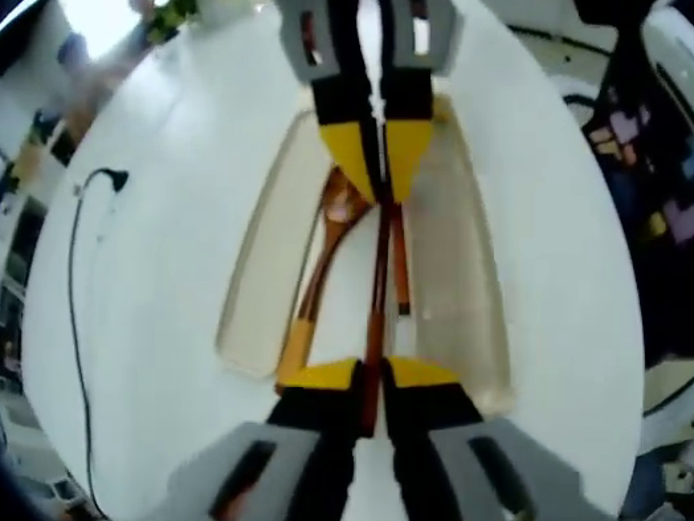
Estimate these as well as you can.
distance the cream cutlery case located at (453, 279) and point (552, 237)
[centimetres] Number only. 8.4
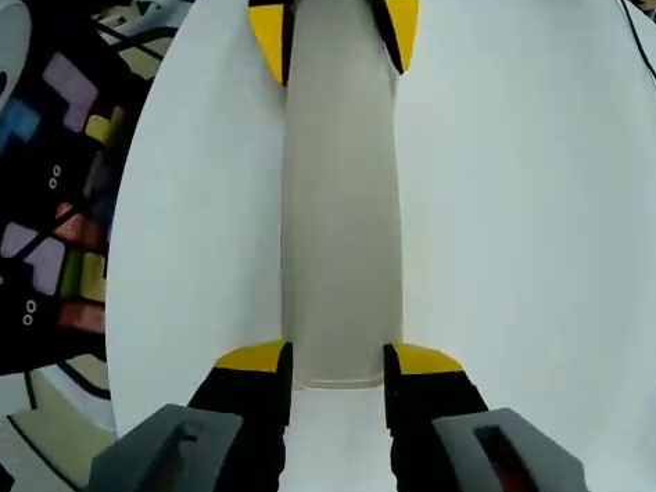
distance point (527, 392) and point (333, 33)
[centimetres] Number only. 25.7
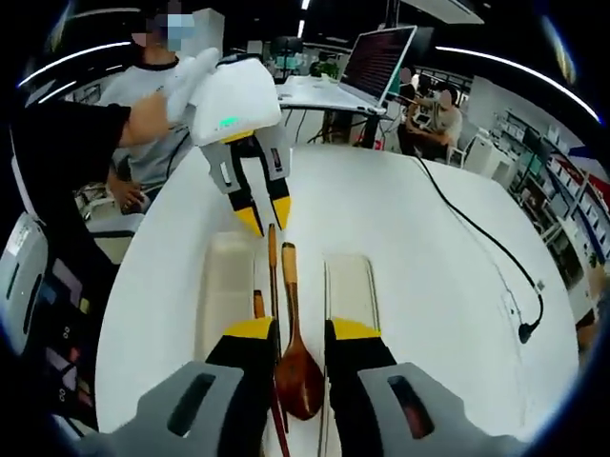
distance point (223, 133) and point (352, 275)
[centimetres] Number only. 18.5
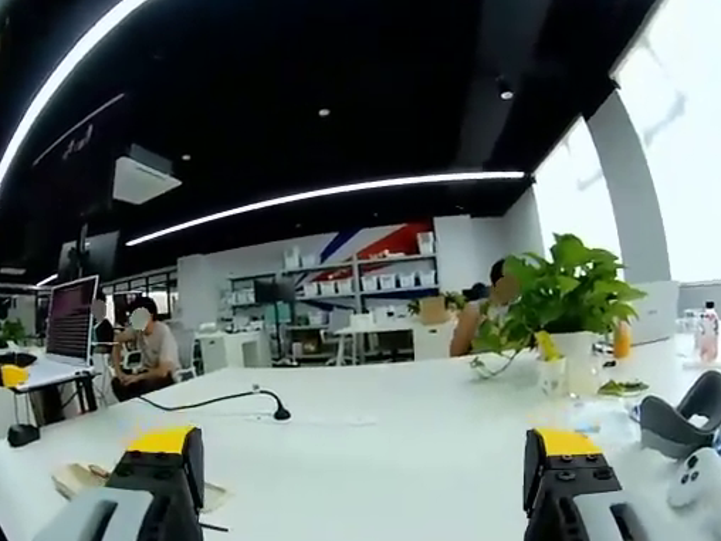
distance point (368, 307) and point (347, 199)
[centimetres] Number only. 176.8
